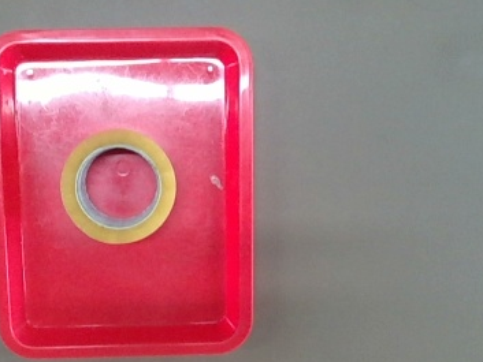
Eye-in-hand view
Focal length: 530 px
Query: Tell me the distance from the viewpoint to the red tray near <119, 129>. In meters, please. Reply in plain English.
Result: In this image, the depth of the red tray near <119, 129> is roughly 0.554 m.
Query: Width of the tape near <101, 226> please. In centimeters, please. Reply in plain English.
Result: The tape near <101, 226> is roughly 11.1 cm across.
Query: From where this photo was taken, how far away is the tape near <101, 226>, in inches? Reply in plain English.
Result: The tape near <101, 226> is at a depth of 20.3 in.
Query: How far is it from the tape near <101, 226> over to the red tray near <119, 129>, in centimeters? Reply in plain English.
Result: The real-world distance between the tape near <101, 226> and the red tray near <119, 129> is approximately 10.8 cm.
